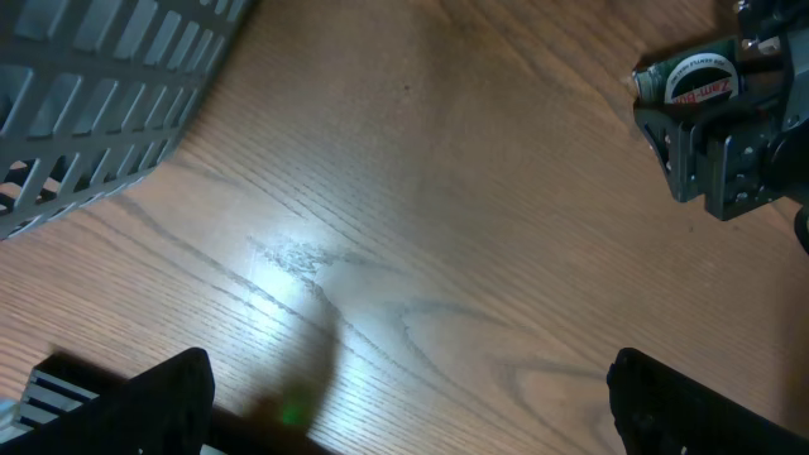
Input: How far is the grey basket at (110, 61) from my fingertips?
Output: about 165 millimetres
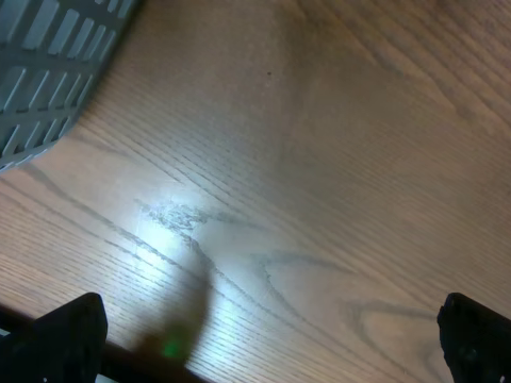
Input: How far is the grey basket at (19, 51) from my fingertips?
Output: about 165 millimetres
